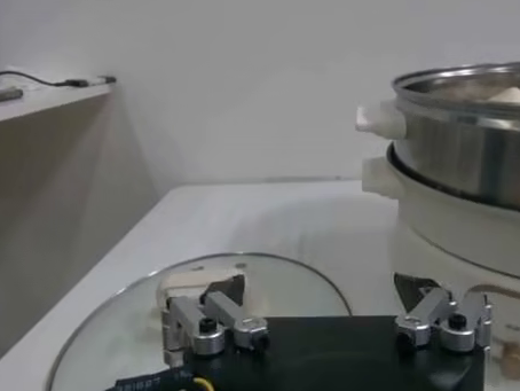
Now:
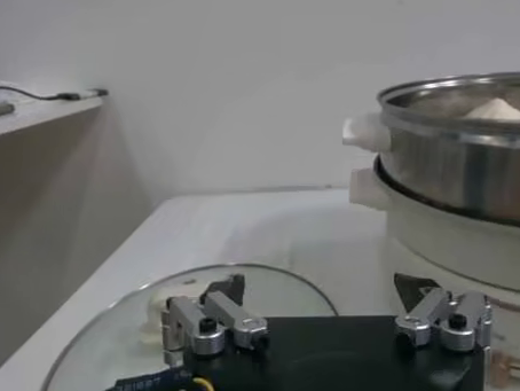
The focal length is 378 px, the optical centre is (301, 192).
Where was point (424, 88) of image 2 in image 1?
[440, 77]
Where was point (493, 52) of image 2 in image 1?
[507, 42]
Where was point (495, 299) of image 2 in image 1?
[510, 290]
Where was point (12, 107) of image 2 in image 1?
[20, 92]
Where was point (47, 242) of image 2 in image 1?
[54, 230]
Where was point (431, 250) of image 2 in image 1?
[446, 239]
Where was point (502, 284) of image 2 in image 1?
[519, 274]
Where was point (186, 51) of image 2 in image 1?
[195, 38]
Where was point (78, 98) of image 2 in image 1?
[86, 84]
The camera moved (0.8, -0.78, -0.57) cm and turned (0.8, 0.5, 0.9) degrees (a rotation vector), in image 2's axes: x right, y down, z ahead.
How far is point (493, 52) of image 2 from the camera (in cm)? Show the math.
In image 1: (507, 42)
Lens distortion: small
With the camera's turn undone = (507, 42) rotated by (-0.8, -0.5, -0.9) degrees = (499, 46)
Parallax in x = 499 − 493 = 6 px, too small to triangulate
Depth ≈ 63.3 cm
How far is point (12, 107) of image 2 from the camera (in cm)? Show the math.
In image 1: (20, 92)
Lens distortion: small
With the camera's turn undone = (20, 92) rotated by (-0.8, -0.5, -0.9) degrees = (14, 101)
Parallax in y = 101 − 107 = -6 px, too small to triangulate
Depth ≈ 55.8 cm
